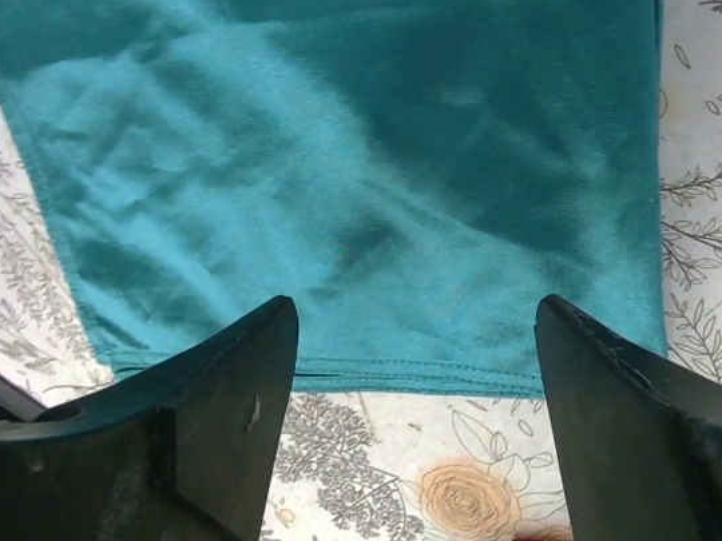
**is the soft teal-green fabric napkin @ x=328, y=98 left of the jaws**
Yes

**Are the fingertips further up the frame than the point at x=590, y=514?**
Yes

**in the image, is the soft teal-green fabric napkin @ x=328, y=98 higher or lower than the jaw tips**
Higher

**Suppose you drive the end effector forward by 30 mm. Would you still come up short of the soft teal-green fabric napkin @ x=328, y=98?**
Yes

